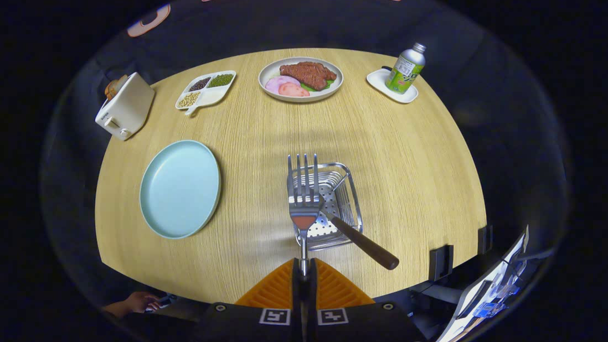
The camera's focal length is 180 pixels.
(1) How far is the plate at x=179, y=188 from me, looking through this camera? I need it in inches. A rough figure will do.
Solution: ~12 in.
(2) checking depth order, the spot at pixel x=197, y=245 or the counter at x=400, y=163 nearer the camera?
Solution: The spot at pixel x=197, y=245.
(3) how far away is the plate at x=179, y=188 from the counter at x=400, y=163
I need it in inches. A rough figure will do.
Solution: ~17 in.
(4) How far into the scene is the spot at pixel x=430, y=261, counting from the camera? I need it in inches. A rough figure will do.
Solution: ~10 in.
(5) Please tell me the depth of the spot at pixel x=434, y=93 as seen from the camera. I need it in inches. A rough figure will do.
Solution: ~17 in.
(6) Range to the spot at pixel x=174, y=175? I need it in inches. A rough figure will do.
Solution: ~12 in.
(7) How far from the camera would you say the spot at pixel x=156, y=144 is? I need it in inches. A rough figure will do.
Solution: ~14 in.
